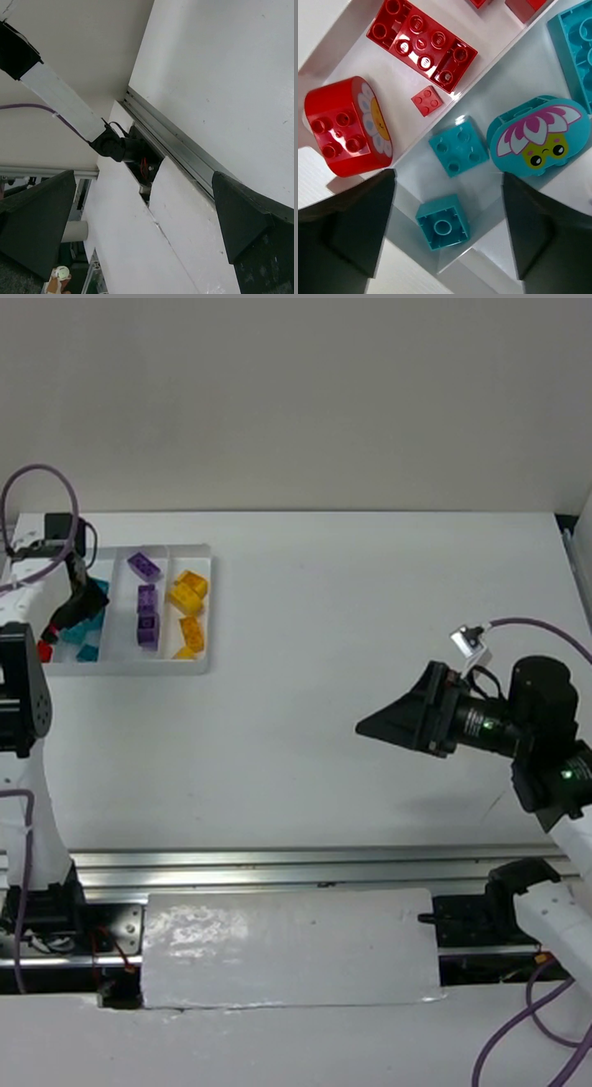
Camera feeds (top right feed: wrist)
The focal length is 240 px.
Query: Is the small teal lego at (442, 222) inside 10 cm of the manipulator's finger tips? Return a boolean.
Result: True
